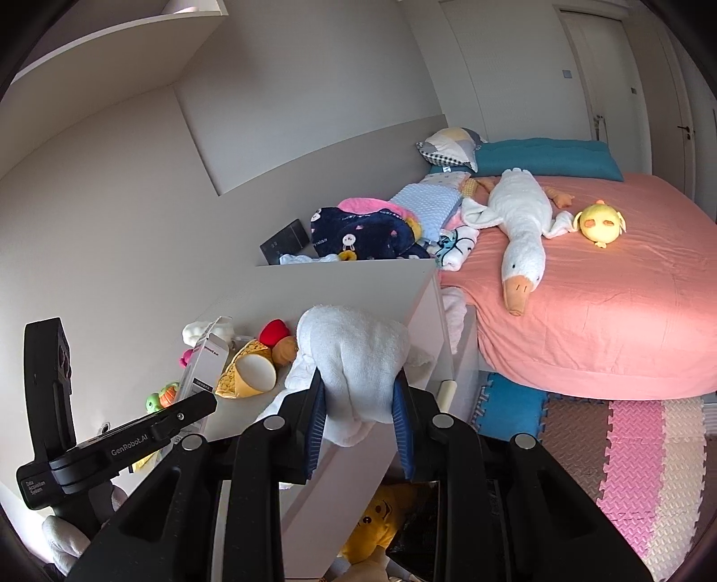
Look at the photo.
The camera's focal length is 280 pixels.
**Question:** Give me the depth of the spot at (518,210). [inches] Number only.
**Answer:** 32.6

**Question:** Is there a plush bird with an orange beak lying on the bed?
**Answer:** Yes, a white plush bird with an orange beak is lying on the bed.

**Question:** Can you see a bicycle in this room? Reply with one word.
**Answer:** No

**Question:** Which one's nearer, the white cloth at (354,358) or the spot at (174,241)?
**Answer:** white cloth at (354,358)

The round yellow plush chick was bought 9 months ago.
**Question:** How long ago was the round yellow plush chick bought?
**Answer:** 9 months ago

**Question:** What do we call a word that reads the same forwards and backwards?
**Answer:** A word that reads the same in both directions is called a palindrome.

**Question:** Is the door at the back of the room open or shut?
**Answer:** It looks shut.

